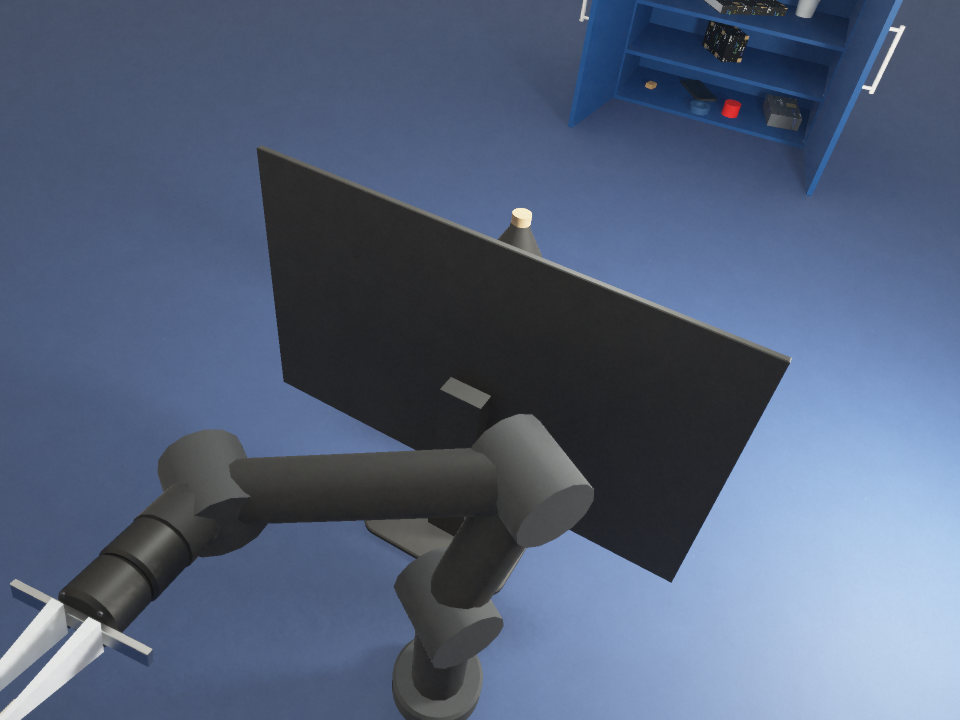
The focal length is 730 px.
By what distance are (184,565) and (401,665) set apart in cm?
33.8

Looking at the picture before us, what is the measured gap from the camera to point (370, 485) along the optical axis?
0.644 metres

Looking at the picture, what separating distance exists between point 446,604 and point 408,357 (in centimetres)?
30.8

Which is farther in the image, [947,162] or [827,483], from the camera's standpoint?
[947,162]

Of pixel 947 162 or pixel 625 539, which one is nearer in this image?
pixel 625 539

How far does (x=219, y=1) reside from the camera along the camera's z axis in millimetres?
2474

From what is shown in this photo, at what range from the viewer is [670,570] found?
874mm

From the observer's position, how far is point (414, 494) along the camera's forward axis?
25.20 inches

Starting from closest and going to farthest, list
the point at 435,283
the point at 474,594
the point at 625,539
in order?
the point at 474,594
the point at 435,283
the point at 625,539

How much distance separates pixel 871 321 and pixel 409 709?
4.015 feet

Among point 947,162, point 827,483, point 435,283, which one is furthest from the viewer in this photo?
point 947,162

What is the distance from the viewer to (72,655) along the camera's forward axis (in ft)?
1.738

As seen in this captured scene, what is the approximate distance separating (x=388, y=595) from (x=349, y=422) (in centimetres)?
31.0

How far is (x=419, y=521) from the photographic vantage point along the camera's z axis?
1.036m

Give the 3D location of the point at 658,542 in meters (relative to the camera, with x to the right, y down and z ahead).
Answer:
(0.209, 0.214, 0.856)

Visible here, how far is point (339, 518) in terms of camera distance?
0.662m

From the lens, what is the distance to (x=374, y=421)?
100.7 cm

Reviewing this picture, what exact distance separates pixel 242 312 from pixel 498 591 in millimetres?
706

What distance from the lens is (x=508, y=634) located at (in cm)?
93.7

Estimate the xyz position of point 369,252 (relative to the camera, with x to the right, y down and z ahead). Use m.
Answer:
(-0.124, -0.121, 0.819)

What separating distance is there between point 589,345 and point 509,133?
1375mm

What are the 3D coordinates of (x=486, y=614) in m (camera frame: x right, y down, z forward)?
(0.006, 0.247, 0.707)

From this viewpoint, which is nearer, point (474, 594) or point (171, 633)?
point (474, 594)
